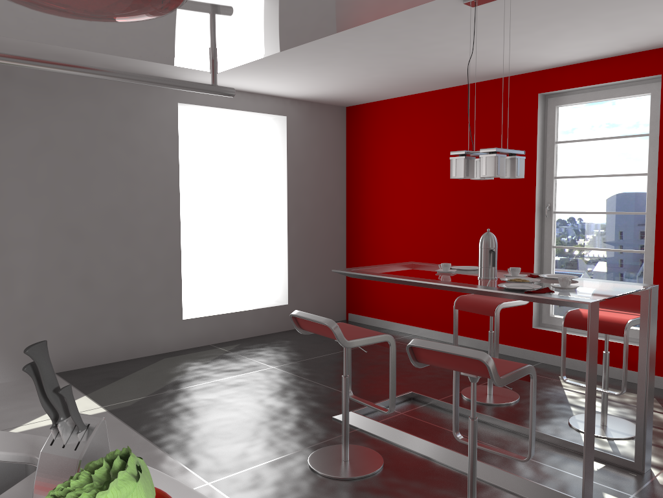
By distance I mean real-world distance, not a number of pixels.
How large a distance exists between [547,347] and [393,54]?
2882 millimetres

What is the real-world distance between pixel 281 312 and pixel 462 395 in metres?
2.70

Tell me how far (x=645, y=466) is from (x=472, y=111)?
11.8 ft

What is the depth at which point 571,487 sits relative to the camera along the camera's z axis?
2905mm

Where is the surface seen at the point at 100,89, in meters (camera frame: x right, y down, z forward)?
(-2.02, -1.39, 5.01)

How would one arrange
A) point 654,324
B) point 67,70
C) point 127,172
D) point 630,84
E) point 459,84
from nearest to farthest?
point 67,70
point 654,324
point 630,84
point 127,172
point 459,84

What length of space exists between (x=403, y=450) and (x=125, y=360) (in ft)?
9.96

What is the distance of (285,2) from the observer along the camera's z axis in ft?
1.84

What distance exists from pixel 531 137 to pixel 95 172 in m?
3.88

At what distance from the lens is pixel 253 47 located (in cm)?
72

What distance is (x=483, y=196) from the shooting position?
5.56m

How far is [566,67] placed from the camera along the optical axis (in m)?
4.88

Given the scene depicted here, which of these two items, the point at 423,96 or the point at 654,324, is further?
the point at 423,96

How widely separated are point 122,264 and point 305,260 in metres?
2.16

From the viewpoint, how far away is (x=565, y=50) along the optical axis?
4.40 m

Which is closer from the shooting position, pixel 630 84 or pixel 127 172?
pixel 630 84

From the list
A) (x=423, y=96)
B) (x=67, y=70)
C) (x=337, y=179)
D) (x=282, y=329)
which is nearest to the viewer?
(x=67, y=70)

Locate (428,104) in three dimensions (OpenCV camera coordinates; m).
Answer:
(1.02, -1.51, 6.00)

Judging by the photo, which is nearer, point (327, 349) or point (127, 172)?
point (127, 172)

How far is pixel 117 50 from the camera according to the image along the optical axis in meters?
0.74

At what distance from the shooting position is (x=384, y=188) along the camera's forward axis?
653cm

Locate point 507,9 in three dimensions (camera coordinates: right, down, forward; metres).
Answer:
(1.07, -1.45, 3.47)

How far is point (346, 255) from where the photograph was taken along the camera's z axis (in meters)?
7.08
